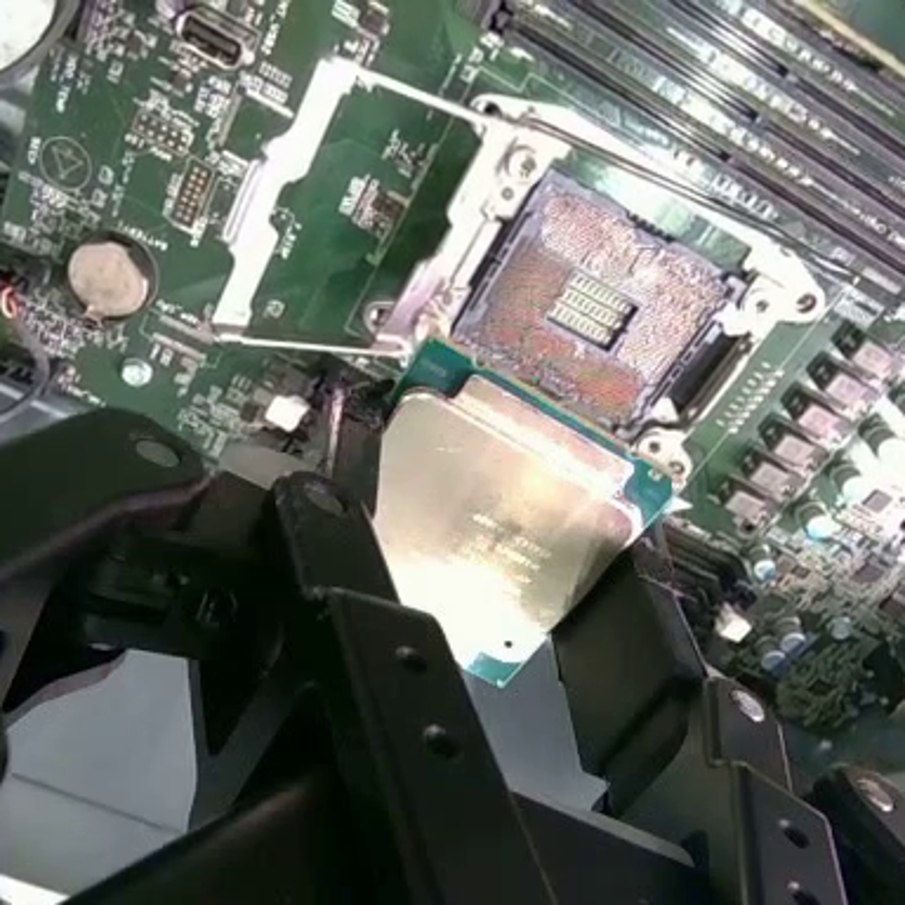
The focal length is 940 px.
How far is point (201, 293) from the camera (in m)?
0.242
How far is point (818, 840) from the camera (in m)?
0.097
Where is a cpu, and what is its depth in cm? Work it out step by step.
Pixel: (510, 517)
Edge pixels: (381, 458), (591, 584)
Size in the image = sqrt((591 - 381)**2 + (584 - 458)**2) = 245 px
Real size ~ 4.0 cm
Depth = focal length * real size / size in the image = 940 * 4.0 / 245 = 15.3 cm
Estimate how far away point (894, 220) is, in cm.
22.3
